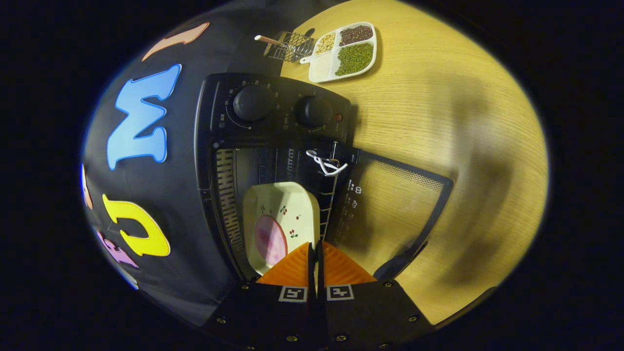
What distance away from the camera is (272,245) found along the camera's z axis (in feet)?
0.634

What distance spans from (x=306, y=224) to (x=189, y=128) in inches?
16.24

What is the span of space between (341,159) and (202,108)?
17.1cm

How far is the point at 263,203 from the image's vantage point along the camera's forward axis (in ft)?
0.693

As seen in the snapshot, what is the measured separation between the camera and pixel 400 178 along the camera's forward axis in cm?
15.3

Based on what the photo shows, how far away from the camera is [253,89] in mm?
113

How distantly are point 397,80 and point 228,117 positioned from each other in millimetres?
203

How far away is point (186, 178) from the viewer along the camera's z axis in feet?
1.112

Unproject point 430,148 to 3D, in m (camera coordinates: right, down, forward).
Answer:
(0.127, -0.038, 0.131)

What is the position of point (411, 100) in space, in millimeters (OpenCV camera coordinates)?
(117, -106, 136)

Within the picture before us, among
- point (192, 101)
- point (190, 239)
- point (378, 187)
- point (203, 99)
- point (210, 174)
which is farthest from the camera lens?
point (190, 239)

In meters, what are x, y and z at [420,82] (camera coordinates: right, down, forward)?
(0.128, -0.130, 0.116)

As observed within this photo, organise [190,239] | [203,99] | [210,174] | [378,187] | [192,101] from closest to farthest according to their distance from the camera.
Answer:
[203,99]
[210,174]
[378,187]
[192,101]
[190,239]

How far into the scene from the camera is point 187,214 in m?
0.362

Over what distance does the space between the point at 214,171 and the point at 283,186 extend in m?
0.079

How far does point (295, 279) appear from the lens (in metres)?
0.078

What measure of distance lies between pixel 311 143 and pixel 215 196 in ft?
0.425

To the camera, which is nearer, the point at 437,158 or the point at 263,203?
the point at 437,158

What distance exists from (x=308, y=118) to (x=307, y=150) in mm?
56

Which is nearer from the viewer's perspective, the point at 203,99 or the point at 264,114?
the point at 203,99

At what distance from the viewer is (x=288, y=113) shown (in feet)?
0.497

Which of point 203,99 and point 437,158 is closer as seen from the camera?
point 203,99

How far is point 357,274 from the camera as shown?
0.081 meters
